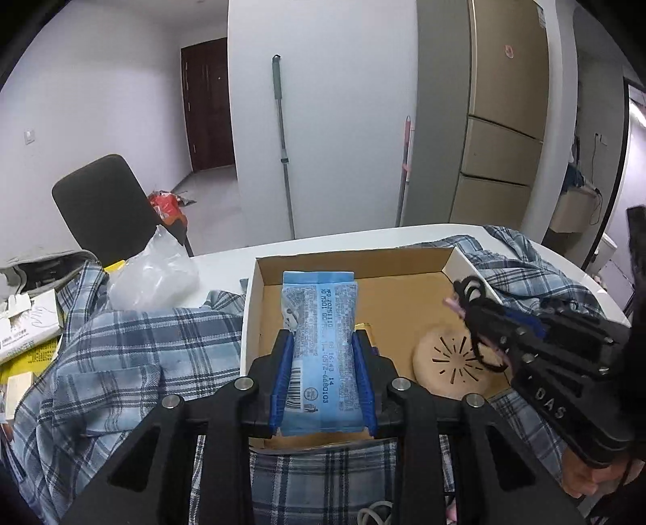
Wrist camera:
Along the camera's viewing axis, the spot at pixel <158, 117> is 2.05 m out.
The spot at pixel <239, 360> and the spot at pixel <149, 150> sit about 2.97 m from each other.
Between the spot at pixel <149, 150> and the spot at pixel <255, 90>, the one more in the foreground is the spot at pixel <255, 90>.
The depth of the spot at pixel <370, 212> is 1.40 m.
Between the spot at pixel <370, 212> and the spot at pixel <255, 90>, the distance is 0.92 m.
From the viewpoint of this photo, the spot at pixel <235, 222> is 2.03 m away.
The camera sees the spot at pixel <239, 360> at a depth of 0.19 m.
